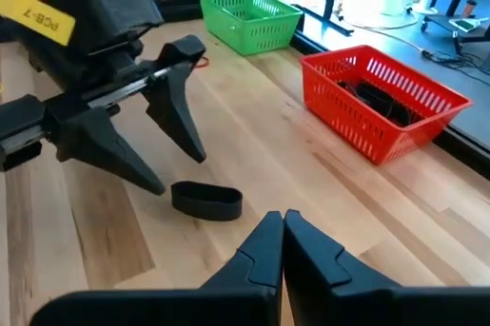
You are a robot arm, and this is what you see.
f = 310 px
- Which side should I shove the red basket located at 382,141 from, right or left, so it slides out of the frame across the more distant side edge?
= right
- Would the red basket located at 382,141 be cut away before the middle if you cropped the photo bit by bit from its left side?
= no
